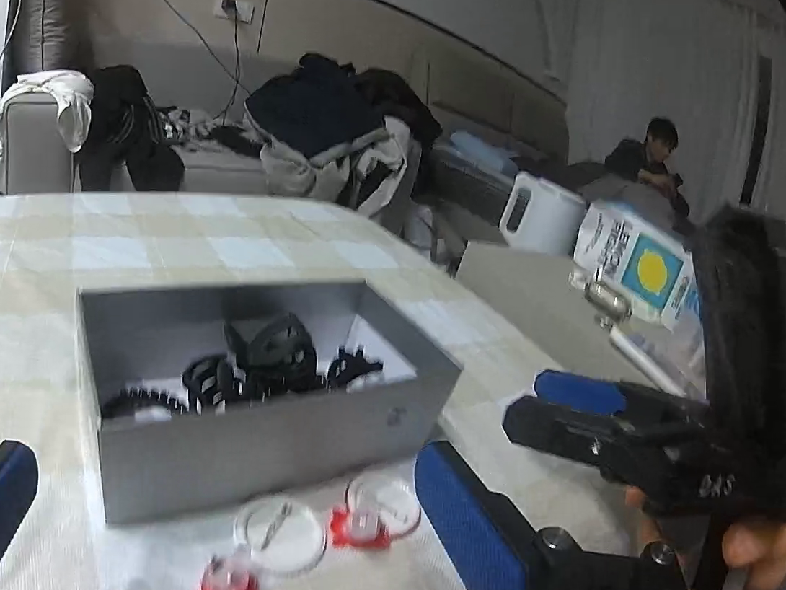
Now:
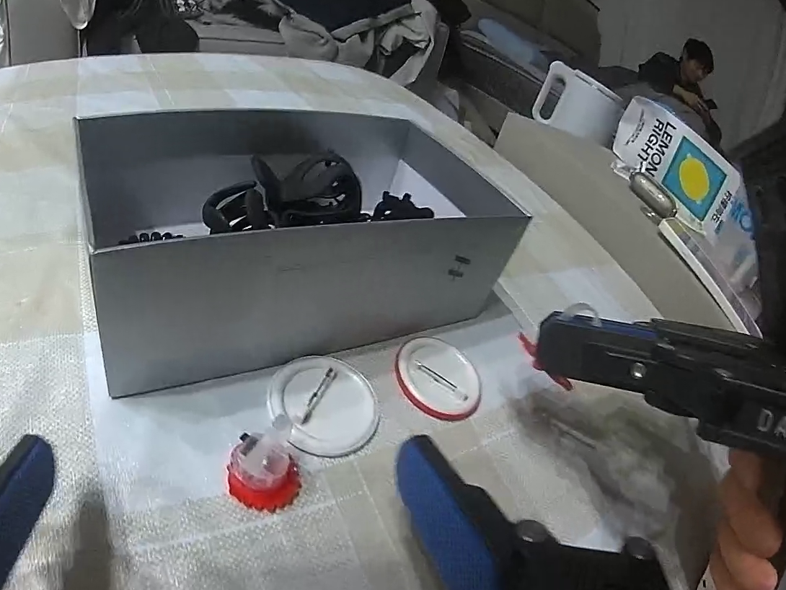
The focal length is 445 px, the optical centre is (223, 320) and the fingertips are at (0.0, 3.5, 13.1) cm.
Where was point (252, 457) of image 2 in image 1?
[220, 575]
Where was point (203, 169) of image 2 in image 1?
[183, 335]
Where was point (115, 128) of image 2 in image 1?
[109, 303]
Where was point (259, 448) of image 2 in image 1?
[225, 569]
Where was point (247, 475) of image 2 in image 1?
[216, 589]
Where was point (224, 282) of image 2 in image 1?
[197, 447]
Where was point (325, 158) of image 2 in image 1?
[287, 325]
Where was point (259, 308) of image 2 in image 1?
[227, 462]
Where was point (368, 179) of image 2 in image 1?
[325, 338]
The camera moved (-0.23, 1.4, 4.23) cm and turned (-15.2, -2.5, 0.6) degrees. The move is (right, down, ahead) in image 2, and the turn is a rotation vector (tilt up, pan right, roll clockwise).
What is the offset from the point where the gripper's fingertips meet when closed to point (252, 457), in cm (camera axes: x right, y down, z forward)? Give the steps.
In image 1: (220, 575)
Lens distortion: too large to triangulate
Depth by eye ≈ 12.9 cm
Right of the camera = (x - centre x) · depth / focal length = (252 - 223) · 12.9 / 445 = 0.8 cm
Down from the camera = (y - centre y) · depth / focal length = (457 - 320) · 12.9 / 445 = 4.0 cm
From the fingertips = (right, down, depth) - fingertips = (0.8, 4.0, 12.9) - (0.0, 3.5, 13.1) = (0.8, 0.5, -0.2) cm
Between the fingers? yes
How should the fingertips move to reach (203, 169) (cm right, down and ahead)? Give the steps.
In image 1: (183, 335)
Lens distortion: too large to triangulate
Depth by eye ≈ 20.6 cm
Right of the camera ≈ -1.0 cm
Down from the camera ≈ -7.3 cm
From the fingertips = (right, down, depth) - fingertips = (-1.0, -7.3, 20.6) - (0.0, 3.5, 13.1) = (-1.0, -10.8, 7.5) cm
Between the fingers? no
